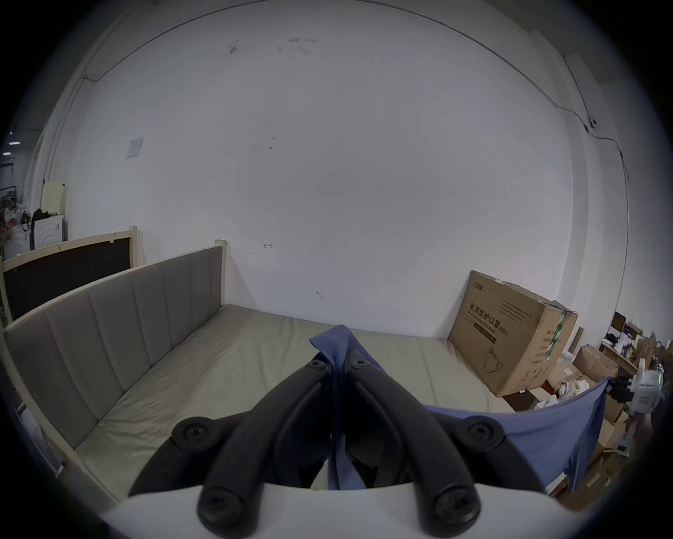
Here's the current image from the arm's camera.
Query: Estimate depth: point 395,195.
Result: 101 cm
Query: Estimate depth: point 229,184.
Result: 97 cm
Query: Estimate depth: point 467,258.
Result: 109 cm
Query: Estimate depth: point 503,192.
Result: 98 cm
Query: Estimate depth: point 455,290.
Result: 114 cm
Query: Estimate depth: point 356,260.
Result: 109 cm
